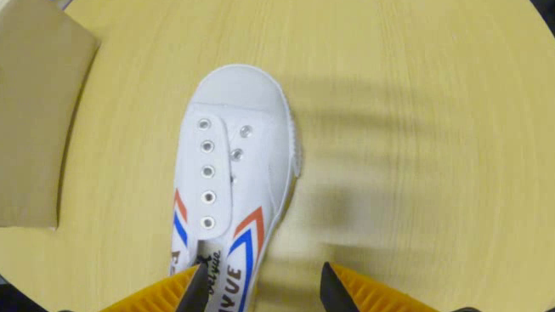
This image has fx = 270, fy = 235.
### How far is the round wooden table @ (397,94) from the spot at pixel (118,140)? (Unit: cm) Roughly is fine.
It's about 25 centimeters.

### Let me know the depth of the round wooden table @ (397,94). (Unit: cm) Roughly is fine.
About 20 centimeters from the camera.

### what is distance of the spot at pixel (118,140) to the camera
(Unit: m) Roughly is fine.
The camera is 0.22 meters from the spot at pixel (118,140).

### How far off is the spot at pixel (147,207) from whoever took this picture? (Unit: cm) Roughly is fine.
Roughly 20 centimeters from the viewpoint.

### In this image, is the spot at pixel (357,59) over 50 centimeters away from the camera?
No

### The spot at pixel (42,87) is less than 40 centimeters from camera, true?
Yes

